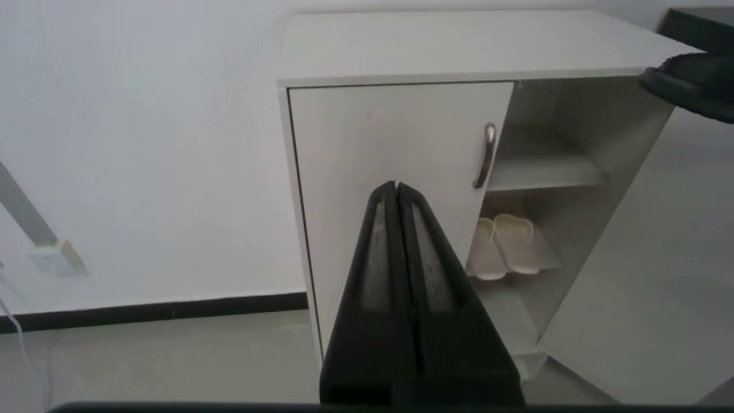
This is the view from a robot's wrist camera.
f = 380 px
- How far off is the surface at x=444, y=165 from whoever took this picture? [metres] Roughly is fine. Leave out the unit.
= 0.52
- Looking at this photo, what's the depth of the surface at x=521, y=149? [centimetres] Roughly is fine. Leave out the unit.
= 72
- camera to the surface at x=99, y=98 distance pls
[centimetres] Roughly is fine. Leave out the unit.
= 68
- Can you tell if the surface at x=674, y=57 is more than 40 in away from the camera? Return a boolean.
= False
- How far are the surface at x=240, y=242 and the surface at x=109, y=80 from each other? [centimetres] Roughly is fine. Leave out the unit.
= 44
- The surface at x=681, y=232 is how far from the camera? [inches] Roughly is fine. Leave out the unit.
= 24
